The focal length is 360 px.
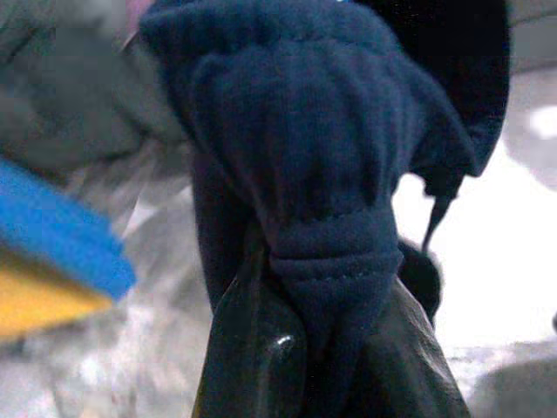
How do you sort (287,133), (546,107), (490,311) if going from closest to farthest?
(287,133), (490,311), (546,107)

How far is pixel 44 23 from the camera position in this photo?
2.648ft

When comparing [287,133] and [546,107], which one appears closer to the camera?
[287,133]

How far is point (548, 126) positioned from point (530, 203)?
0.231 m

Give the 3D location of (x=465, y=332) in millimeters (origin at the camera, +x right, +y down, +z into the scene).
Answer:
(370, 244, 685)

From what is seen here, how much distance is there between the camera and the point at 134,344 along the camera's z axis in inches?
35.25

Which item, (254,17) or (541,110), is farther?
(541,110)

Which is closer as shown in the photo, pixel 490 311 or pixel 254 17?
pixel 254 17

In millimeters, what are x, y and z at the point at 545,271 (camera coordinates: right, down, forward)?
(540, 127, 698)

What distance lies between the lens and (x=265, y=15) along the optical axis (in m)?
0.060

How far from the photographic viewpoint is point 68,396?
879mm

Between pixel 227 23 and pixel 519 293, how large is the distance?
2.710 ft

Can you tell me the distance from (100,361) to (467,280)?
0.908m

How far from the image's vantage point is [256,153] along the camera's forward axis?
0.198ft

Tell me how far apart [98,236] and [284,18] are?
84.5cm

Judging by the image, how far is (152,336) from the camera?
2.922ft

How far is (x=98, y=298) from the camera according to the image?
0.789 m

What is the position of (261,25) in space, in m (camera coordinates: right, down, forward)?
(-0.003, -0.032, 0.061)

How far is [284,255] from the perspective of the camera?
6.0 centimetres

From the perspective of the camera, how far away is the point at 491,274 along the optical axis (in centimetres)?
72.7

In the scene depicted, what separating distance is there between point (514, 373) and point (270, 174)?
2.560 feet

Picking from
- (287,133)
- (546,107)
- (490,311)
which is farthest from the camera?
(546,107)

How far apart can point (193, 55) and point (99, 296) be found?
2.783ft
